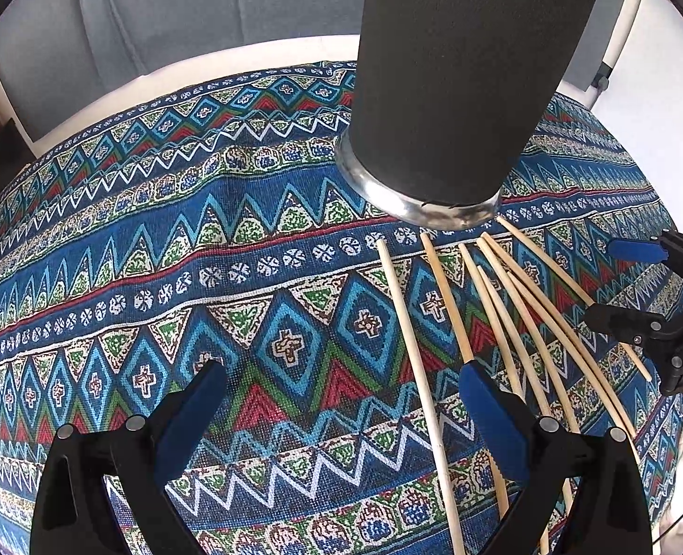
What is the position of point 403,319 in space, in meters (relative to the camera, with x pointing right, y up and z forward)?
(0.028, -0.019, 0.128)

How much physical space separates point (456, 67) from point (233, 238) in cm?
13.3

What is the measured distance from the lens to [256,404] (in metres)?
0.109

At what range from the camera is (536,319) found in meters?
0.136

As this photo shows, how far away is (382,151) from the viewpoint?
140 millimetres

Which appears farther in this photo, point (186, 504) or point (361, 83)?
point (361, 83)

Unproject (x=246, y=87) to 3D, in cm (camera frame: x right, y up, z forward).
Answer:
(-8.8, 17.7, 21.5)

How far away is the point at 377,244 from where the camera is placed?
0.483 feet

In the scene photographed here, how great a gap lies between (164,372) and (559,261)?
24.2 centimetres

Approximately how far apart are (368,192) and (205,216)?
9.3cm

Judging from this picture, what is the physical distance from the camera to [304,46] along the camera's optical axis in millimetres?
296

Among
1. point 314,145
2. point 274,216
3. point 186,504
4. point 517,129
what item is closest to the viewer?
point 186,504

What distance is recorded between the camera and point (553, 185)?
196mm

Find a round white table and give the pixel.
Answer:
(201, 65)

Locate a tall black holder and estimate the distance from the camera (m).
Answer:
(459, 94), 0.092 m

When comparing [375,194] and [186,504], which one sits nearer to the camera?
[186,504]

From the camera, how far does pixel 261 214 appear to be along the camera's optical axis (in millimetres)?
154

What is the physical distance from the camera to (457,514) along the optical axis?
0.287ft

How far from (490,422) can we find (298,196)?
146mm
